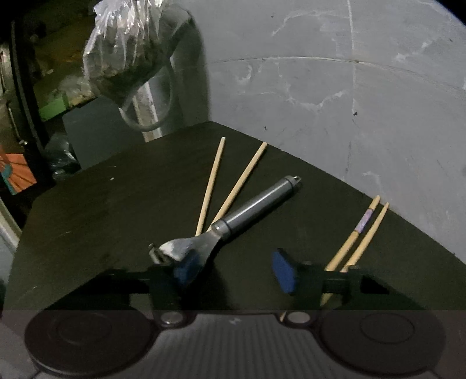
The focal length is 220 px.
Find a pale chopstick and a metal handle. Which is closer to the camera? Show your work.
Pale chopstick: pixel (212, 177), depth: about 27.9 cm
Metal handle: pixel (230, 224), depth: about 19.2 cm
Depths: 19.2 < 27.9
Closer: metal handle
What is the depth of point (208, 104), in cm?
47.9
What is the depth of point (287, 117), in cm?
28.0
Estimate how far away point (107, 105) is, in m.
0.824
